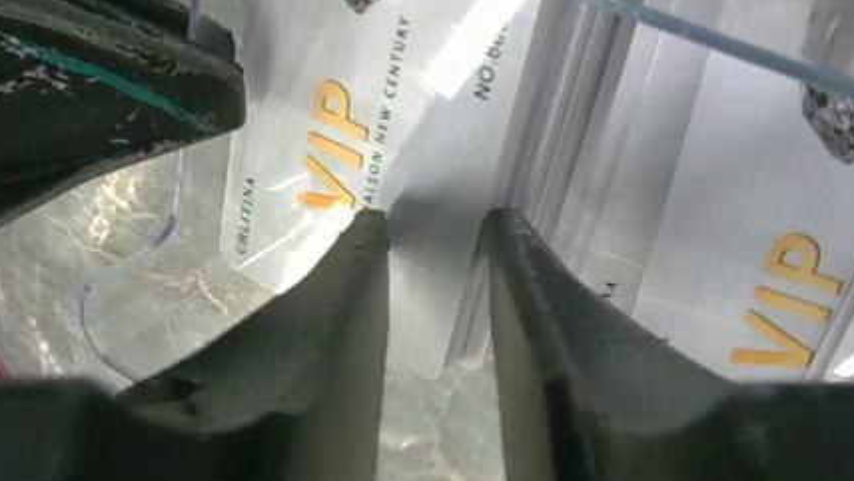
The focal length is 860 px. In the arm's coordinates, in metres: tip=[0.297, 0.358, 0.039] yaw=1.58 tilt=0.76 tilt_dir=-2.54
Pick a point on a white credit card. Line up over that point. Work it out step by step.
White credit card: pixel (777, 208)
Where the gripper would land: (440, 226)
Offset right in the picture ~ 0.053 m
Offset up in the picture ~ 0.008 m
Picture right, in the arm's axes = (cos(yaw), sin(yaw)) = (cos(1.58), sin(1.58)) = (-0.009, 1.000)
Picture up, in the arm's axes = (-sin(yaw), cos(yaw)) = (-1.000, -0.009)
Move = offset right * picture right + offset up * picture up = 0.053 * (-0.009, 1.000) + 0.008 * (-1.000, -0.009) = (-0.008, 0.053) m
New position = tip + move = (0.297, 0.358) + (-0.008, 0.053) = (0.289, 0.411) m
Length of the move = sqrt((-0.008)**2 + 0.053**2) = 0.054 m
Lined up already (within 0.02 m)? 0.054 >= 0.02, so no
